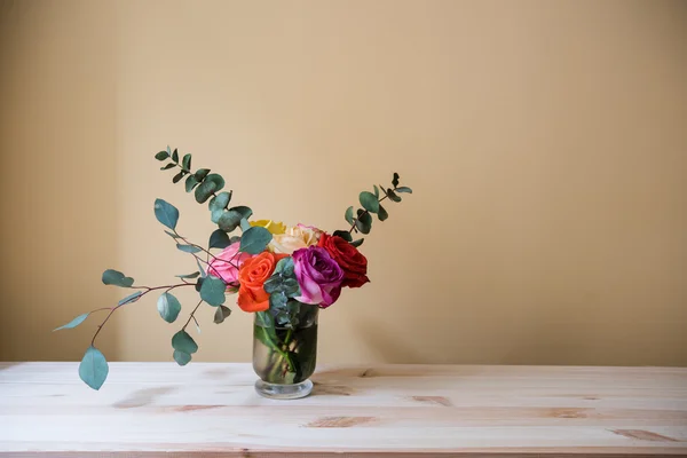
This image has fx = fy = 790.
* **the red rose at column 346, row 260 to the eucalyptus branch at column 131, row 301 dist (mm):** 281
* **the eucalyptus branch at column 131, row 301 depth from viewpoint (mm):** 1010
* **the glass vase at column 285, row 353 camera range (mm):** 1029
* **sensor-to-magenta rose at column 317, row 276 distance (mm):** 967
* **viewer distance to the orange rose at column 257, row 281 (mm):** 971
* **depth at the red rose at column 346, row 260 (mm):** 1000
